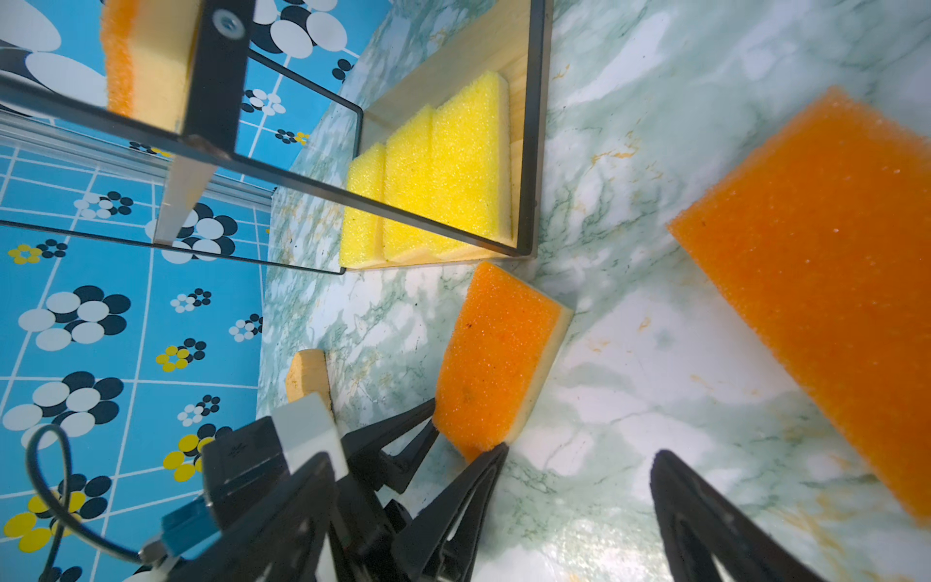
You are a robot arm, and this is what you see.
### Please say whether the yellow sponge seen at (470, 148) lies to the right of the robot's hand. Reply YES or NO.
NO.

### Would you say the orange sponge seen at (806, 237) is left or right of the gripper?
Right.

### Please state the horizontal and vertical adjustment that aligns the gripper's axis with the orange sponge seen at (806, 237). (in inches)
Right: 4.4 inches, up: 1.9 inches.

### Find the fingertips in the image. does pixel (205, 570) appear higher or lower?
Lower.

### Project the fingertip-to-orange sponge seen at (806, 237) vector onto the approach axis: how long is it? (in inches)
Approximately 1.8 inches.

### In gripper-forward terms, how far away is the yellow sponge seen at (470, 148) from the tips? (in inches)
Approximately 7.2 inches.

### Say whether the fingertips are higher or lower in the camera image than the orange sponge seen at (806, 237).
Lower.

